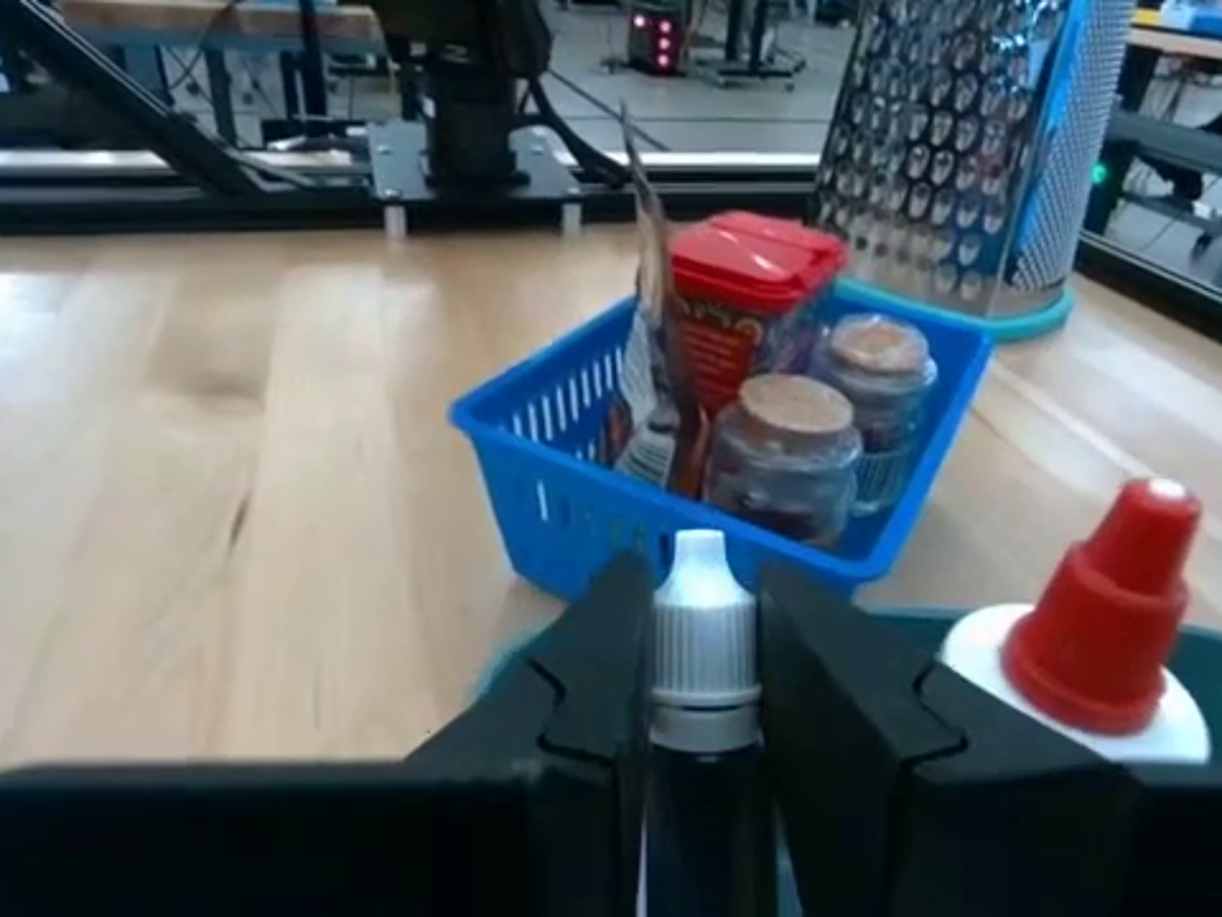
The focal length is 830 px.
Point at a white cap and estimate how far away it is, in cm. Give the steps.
Location: (703, 663)
Edge pixels: (706, 531), (706, 750)
Span in the image = 750 - 531 = 219 px
Real span: about 2.7 cm
Depth = focal length * real span / span in the image = 830 * 2.7 / 219 = 10.2 cm
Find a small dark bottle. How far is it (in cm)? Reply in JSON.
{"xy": [711, 816], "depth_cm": 9.3}
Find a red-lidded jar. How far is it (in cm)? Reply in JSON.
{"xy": [754, 263], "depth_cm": 23.9}
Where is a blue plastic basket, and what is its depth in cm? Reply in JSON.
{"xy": [574, 510], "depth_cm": 20.5}
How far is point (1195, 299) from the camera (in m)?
0.46
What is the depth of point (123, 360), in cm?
33.9
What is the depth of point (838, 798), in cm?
7.3
